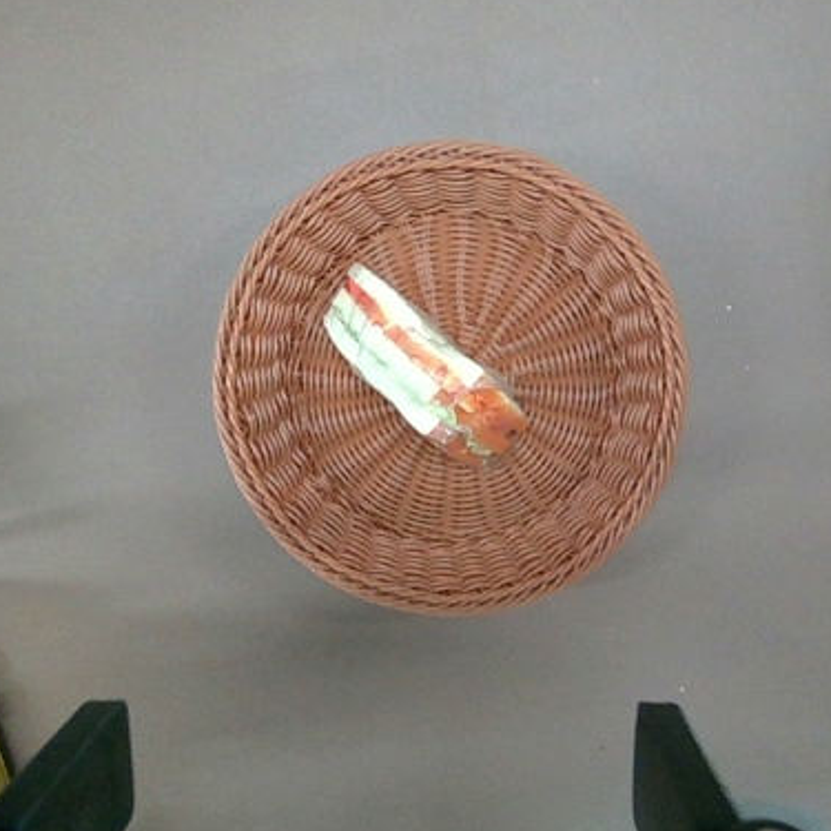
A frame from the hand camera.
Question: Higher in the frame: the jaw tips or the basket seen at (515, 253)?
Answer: The basket seen at (515, 253)

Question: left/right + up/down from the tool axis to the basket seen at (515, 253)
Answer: Right 5.4 centimetres; up 10.7 centimetres

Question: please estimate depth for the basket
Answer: ~55.9 centimetres

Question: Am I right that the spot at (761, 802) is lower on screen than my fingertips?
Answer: Yes

